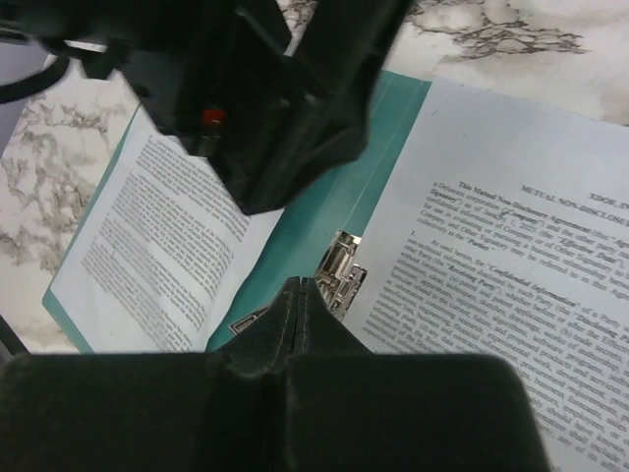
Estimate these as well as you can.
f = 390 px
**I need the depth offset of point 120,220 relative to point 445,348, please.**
Compared with point 445,348, point 120,220 is farther from the lens by 141 millimetres.

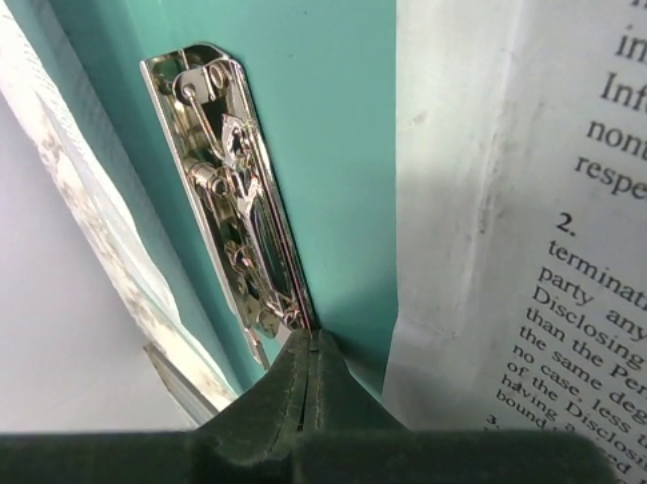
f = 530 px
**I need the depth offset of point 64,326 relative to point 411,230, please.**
Compared with point 411,230, point 64,326 is farther from the lens by 503 millimetres.

